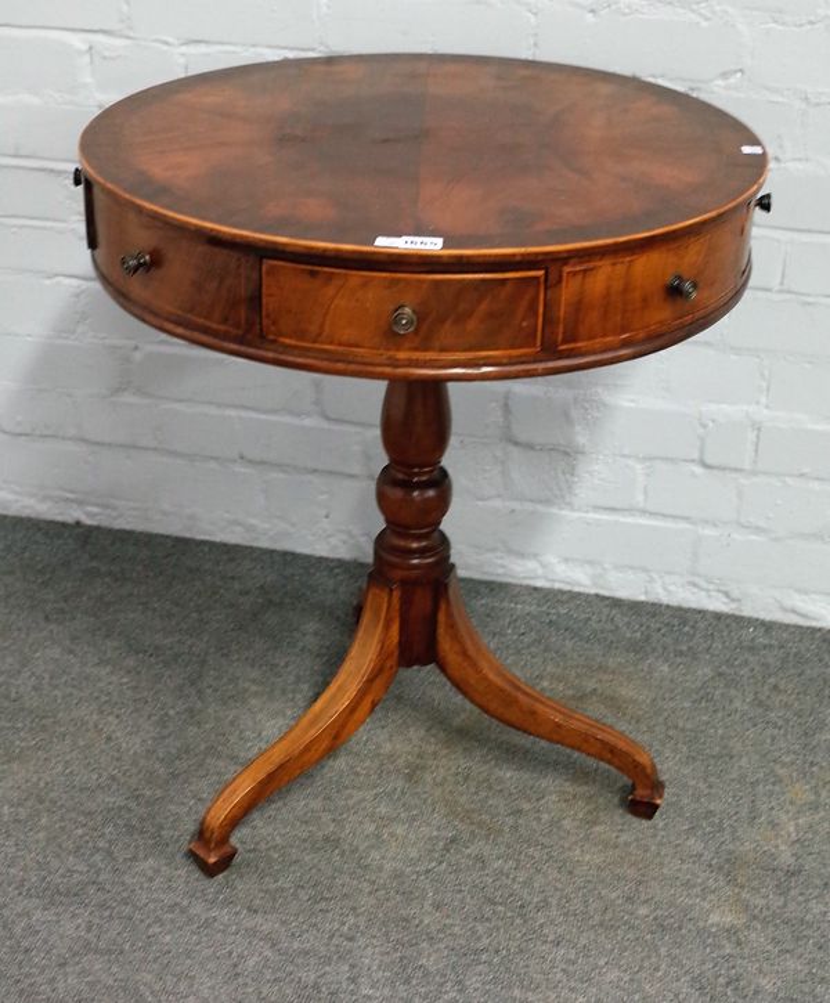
The distance from the leg foot at pixel [311, 728] to the tripod base at pixel [414, 637] is 0.14 m.
The estimated depth of the round wooden tabletop at pixel [425, 155] from the camera is 1.88 m.
The drawer front at pixel [403, 310] lies at roughly 1.71 m from the camera.
Of the two, the drum table at pixel [418, 293] and the tripod base at pixel [414, 637], the one nearest the camera is the drum table.
The camera is separated from the leg foot at pixel [311, 728] by 2.12 m.
